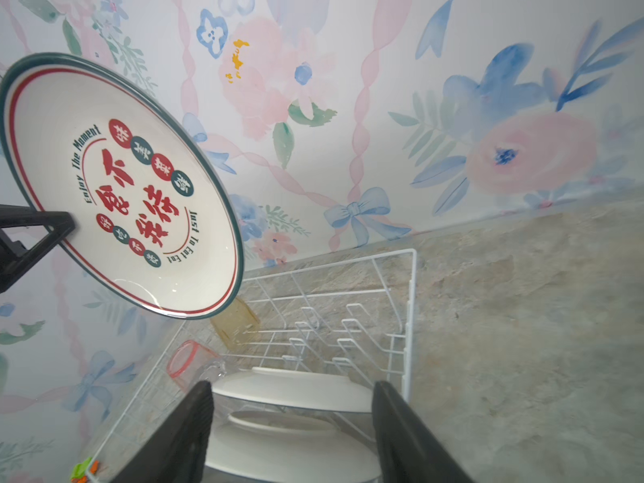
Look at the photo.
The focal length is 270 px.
farther from camera: pixel (395, 283) or pixel (282, 261)?
A) pixel (282, 261) B) pixel (395, 283)
A
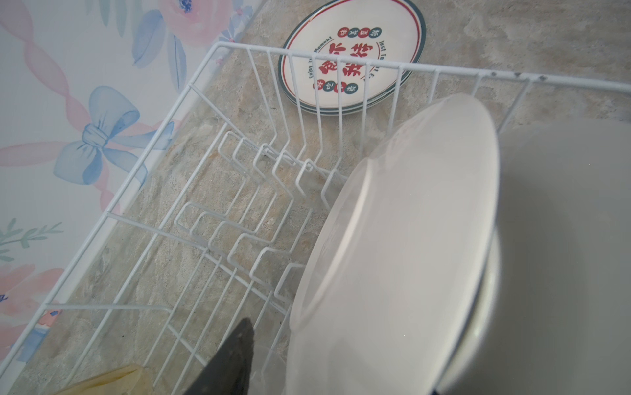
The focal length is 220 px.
farther from camera: pixel (184, 197) or pixel (466, 59)?
A) pixel (466, 59) B) pixel (184, 197)
B
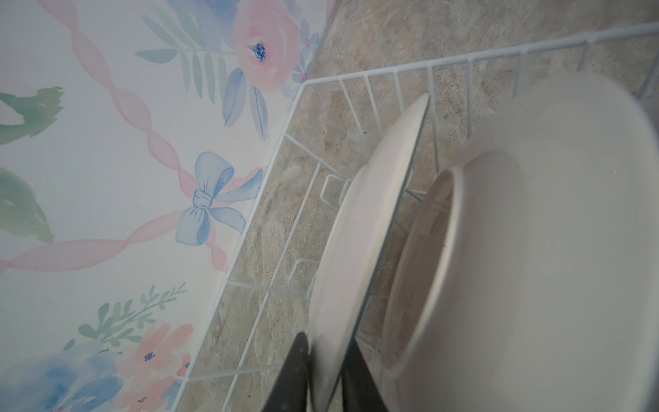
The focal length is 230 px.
farther from camera: pixel (99, 85) or pixel (214, 276)?
A) pixel (99, 85) B) pixel (214, 276)
B
